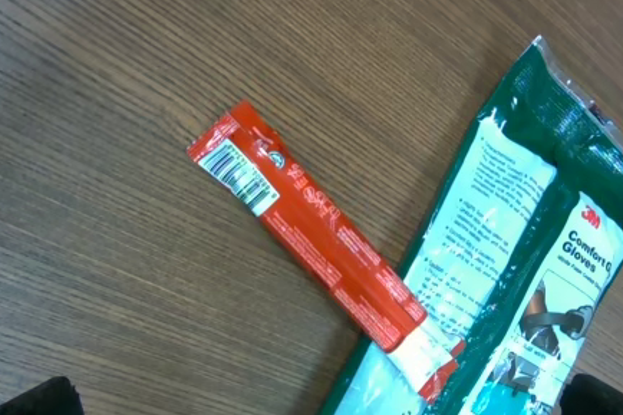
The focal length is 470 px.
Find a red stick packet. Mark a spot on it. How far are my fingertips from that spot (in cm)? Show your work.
Where the fingertips would meet: pixel (320, 402), depth ~ 9.5 cm
Red stick packet: pixel (239, 151), depth ~ 19.3 cm
Ahead = object depth - fingertip depth = 19.3 - 9.5 = 9.8 cm
Right of the fingertips ~ -3.5 cm
Down from the fingertips ~ -6.9 cm
Distance = sqrt(ahead**2 + right**2 + down**2) = sqrt(9.8**2 + (-3.5)**2 + (-6.9)**2) = 12.5 cm
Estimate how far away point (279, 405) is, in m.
0.21
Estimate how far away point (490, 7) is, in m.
0.23
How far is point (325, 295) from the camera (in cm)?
21.7
